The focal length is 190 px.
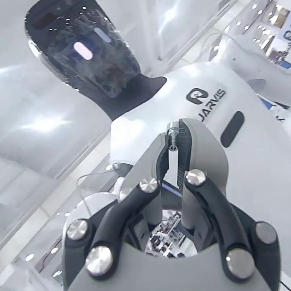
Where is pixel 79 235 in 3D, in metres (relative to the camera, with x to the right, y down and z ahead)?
(-0.024, 0.033, 0.075)

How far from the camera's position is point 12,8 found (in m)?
2.316

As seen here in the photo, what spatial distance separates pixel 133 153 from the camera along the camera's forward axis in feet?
1.069

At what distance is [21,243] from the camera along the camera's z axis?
4.345 meters

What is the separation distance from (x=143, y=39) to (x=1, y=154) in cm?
347.8

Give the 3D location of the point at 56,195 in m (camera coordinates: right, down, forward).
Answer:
(-1.967, 1.112, 4.592)

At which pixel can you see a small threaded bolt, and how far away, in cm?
(173,136), 12.5 cm

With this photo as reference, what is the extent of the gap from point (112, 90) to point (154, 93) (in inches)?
3.48

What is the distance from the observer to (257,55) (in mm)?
404

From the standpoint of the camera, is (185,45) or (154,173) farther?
(185,45)

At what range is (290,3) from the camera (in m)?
3.587

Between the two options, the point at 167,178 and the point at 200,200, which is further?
the point at 167,178

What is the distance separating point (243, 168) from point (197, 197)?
0.810ft

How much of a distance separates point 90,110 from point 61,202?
7.145 feet

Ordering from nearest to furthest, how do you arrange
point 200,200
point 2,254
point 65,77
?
point 200,200 < point 65,77 < point 2,254

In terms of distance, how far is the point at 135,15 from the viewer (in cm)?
339.0

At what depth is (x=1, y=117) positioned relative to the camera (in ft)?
10.234

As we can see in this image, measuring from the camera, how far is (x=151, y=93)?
0.356 metres
